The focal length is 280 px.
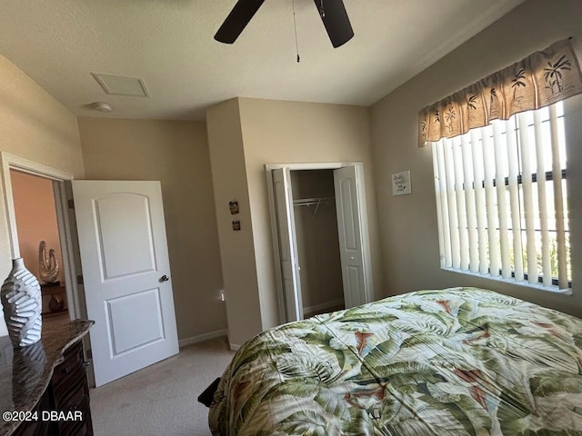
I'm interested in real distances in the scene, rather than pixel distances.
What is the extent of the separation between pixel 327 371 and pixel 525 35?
2390mm

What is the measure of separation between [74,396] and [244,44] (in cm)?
235

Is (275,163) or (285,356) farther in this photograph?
(275,163)

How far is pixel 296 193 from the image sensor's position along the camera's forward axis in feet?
12.5

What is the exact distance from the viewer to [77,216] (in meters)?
2.63

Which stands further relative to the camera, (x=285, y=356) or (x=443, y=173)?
(x=443, y=173)

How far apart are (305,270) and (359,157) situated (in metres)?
1.71

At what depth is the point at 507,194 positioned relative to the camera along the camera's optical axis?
2.02 metres

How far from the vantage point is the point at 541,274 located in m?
1.89

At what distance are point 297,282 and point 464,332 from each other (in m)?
1.56

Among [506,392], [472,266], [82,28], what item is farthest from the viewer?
[472,266]

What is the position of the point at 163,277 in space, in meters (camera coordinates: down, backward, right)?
(0.65, -3.04, -1.40)

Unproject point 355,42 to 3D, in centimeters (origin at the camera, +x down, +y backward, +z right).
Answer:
(-130, -205, 47)

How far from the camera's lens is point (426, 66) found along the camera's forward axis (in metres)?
2.53

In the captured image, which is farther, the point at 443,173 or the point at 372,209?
the point at 372,209

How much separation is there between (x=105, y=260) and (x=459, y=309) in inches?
121

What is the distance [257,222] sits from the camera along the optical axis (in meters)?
2.90

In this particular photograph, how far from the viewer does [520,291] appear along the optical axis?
1.98m

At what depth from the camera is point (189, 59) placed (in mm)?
2068

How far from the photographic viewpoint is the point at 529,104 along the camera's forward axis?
1.76 meters

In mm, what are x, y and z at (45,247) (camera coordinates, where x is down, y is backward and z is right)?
(444, -4164, -3695)

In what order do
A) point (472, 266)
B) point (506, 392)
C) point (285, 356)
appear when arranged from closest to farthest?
1. point (506, 392)
2. point (285, 356)
3. point (472, 266)

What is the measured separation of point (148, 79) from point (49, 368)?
6.98ft
